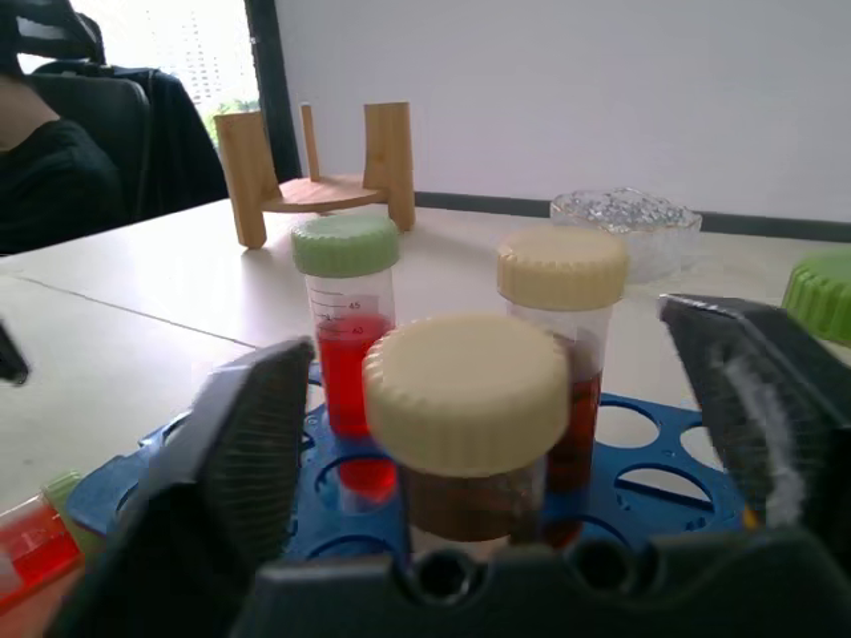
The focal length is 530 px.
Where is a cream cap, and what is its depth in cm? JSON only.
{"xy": [466, 391], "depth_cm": 7.7}
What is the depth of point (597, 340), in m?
0.130
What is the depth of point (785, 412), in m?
0.064
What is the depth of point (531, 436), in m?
0.080
